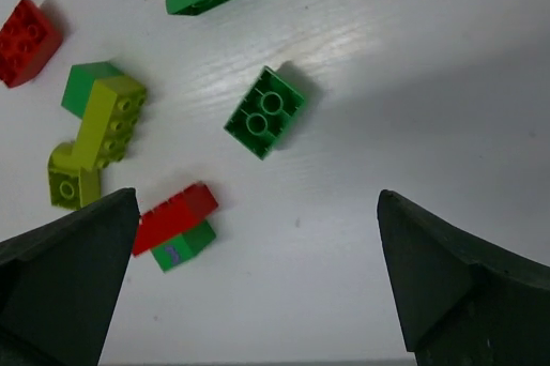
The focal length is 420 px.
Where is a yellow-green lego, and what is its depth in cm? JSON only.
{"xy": [119, 96], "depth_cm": 26.7}
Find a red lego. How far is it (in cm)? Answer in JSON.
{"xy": [29, 39], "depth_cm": 29.4}
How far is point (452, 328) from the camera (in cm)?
8.8
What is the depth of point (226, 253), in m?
0.30
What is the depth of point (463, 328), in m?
0.08
